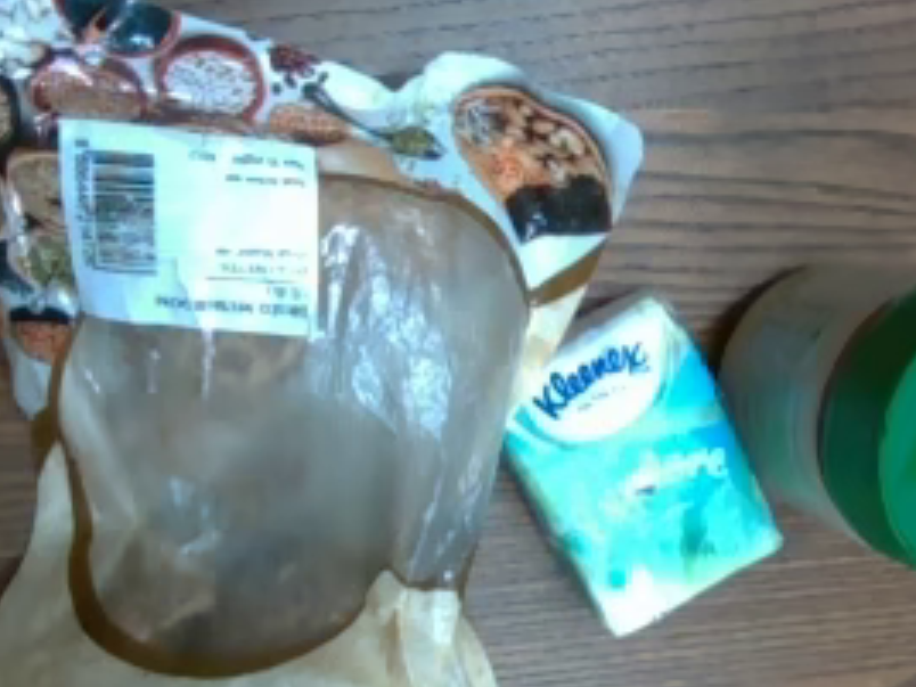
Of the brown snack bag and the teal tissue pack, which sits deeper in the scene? The teal tissue pack
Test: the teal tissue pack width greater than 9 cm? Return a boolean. False
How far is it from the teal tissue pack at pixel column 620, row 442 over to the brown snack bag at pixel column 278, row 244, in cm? 9.8 cm
